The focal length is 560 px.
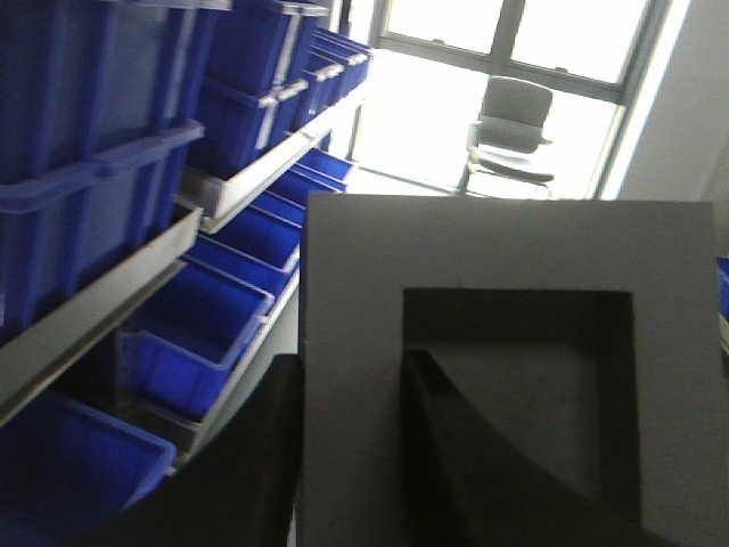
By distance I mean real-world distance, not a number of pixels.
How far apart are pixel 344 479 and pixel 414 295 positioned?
41mm

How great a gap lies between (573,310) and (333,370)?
58mm

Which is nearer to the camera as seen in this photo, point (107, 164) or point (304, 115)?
point (107, 164)

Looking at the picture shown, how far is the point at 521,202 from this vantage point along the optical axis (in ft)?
0.383

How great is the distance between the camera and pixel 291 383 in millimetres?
105

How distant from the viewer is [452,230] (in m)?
0.114

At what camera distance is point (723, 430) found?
10.9 centimetres

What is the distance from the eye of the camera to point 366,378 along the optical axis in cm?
10.9

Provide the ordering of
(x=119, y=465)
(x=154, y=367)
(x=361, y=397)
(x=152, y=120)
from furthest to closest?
1. (x=154, y=367)
2. (x=119, y=465)
3. (x=152, y=120)
4. (x=361, y=397)

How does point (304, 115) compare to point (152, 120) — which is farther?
point (304, 115)

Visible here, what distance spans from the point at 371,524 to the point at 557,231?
0.068m

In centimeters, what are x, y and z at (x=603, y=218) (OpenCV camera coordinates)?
(5.2, -0.7, 11.7)

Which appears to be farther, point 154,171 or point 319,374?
point 154,171

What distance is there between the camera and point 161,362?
3.750 feet

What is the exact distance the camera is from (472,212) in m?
0.115

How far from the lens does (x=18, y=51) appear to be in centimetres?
38.7

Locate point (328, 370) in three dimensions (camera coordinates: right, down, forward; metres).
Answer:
(-0.004, 0.023, 0.109)

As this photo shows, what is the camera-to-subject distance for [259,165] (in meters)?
1.083

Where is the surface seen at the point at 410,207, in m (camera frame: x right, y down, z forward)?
(0.012, -0.009, 0.114)

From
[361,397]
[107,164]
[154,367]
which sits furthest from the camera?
[154,367]

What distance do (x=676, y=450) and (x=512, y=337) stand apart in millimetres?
37

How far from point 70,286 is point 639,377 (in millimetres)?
567
